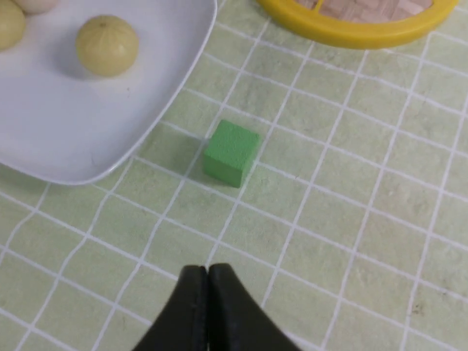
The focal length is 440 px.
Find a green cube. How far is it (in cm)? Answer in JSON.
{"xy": [230, 151], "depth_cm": 34.0}
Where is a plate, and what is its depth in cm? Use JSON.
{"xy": [59, 122], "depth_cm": 38.9}
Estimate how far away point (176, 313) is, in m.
0.089
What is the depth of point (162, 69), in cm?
40.9
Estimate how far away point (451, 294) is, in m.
0.328
